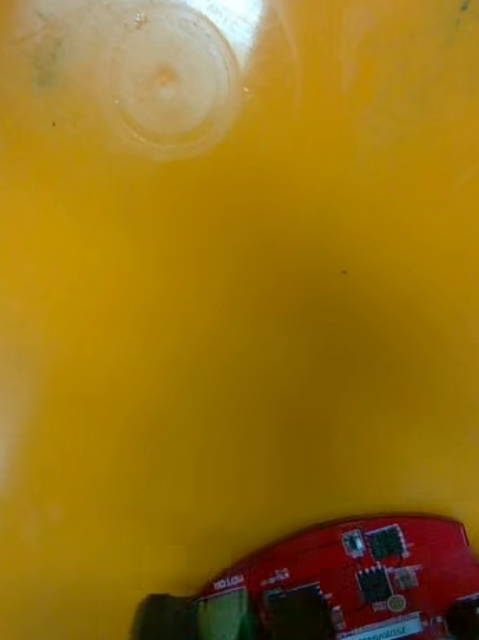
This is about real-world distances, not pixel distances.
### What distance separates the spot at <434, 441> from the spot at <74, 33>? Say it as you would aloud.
Nine centimetres.

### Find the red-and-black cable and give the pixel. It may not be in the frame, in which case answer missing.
missing

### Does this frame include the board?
Yep.

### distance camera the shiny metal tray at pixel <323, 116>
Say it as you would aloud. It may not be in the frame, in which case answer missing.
missing

